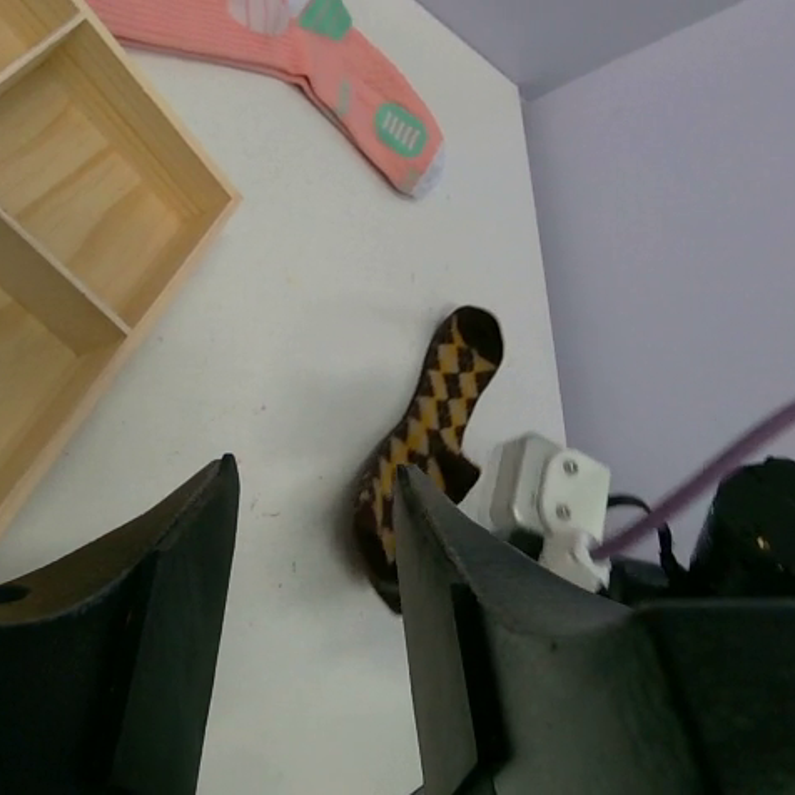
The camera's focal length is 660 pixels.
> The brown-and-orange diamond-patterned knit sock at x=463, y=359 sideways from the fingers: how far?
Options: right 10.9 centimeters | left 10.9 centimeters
right 10.9 centimeters
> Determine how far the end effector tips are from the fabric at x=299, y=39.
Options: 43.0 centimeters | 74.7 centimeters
43.0 centimeters
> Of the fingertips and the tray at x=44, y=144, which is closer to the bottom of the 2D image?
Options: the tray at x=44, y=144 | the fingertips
the fingertips
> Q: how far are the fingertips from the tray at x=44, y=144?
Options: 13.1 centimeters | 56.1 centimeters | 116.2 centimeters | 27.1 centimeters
27.1 centimeters
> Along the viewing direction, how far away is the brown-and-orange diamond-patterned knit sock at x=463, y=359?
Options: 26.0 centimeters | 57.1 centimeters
57.1 centimeters
